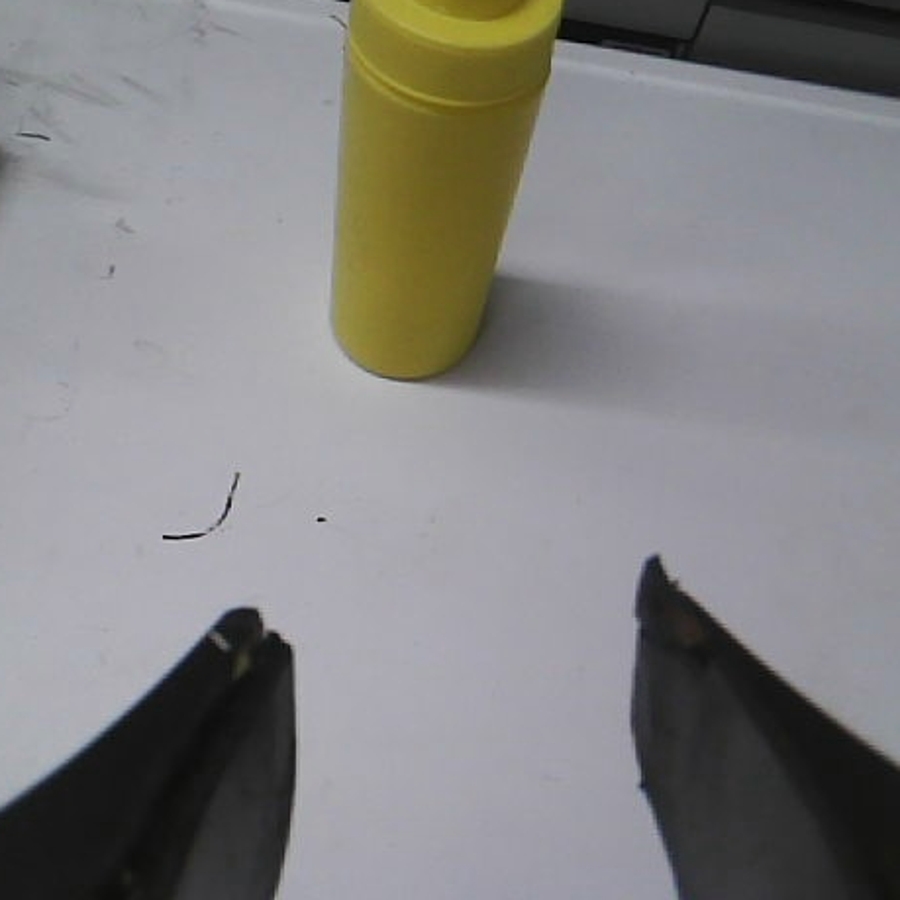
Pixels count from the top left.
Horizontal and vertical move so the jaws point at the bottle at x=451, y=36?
left 1 mm, up 73 mm
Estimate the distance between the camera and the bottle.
260 mm
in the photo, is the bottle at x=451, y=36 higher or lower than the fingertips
higher
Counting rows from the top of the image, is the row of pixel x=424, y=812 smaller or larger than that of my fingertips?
larger
